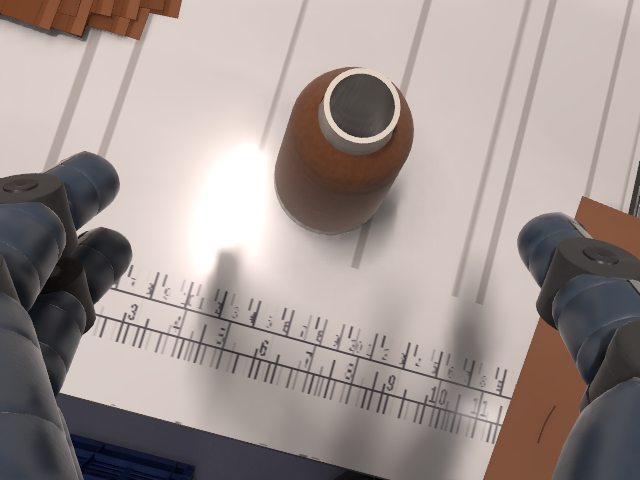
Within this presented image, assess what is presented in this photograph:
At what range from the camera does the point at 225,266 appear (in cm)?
25.3

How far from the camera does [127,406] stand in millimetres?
244

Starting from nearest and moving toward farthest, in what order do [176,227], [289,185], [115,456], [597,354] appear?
[597,354], [289,185], [176,227], [115,456]

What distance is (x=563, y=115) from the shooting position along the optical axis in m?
0.275

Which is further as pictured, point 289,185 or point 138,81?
point 138,81

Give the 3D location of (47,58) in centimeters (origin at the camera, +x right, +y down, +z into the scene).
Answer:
(-15.8, -10.5, 25.5)

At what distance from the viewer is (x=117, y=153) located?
254 mm

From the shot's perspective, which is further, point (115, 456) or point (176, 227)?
point (115, 456)

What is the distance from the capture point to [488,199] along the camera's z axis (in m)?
0.268

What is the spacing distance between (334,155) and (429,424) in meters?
0.178

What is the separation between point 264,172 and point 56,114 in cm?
12.3

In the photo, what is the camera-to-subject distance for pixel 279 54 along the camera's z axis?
265mm

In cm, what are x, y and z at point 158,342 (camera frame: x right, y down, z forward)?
(-9.1, 5.8, 24.7)

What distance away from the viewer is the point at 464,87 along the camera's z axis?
0.272 m

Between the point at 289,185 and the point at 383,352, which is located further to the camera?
the point at 383,352

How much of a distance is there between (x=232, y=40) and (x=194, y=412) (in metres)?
0.217

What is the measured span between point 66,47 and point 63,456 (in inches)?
10.85

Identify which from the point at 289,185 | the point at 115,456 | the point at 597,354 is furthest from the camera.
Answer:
the point at 115,456

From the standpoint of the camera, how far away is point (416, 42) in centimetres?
27.2

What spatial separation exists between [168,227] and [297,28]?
14.2 centimetres

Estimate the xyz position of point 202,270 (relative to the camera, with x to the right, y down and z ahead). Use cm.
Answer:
(-6.7, 1.7, 25.2)

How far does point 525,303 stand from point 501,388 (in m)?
0.052

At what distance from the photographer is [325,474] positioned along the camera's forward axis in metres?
0.973
